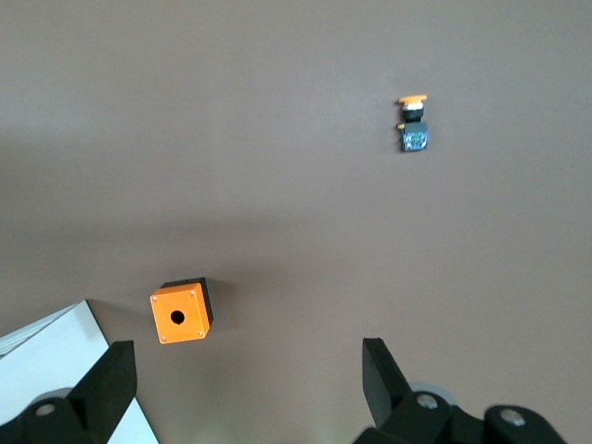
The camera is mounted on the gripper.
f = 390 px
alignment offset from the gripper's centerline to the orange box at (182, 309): Left by 12cm / down by 14cm.
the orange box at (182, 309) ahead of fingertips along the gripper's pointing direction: 40cm.
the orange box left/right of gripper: Left.
